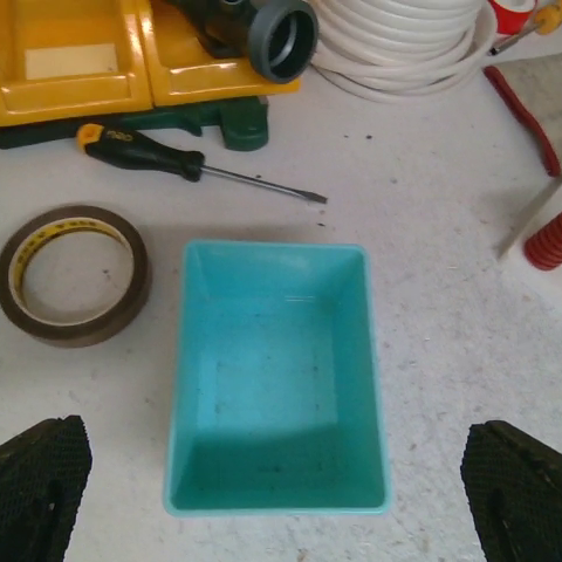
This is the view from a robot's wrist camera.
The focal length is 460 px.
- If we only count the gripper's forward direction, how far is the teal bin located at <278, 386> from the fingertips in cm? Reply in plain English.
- Approximately 17.3 cm.
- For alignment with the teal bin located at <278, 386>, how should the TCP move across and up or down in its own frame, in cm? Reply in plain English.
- It's 0.3 cm left and 11.9 cm down in the gripper's frame.
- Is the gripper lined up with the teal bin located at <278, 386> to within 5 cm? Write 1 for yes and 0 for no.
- 0
